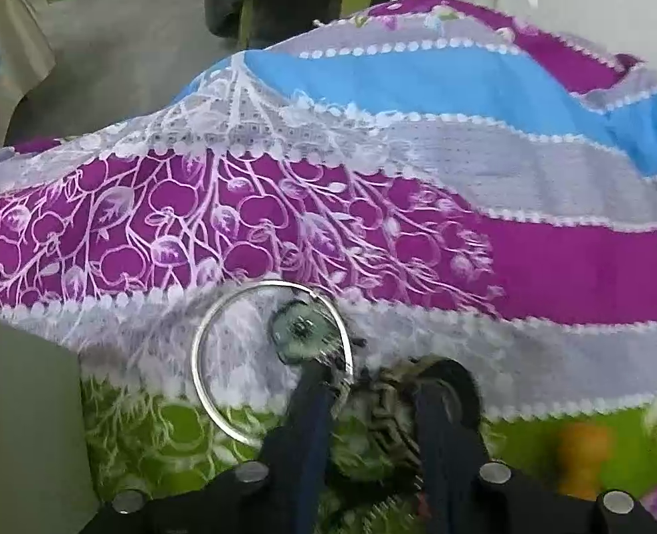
small green round charm position in the image:
x=300, y=333
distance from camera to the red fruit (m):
Not in this picture.
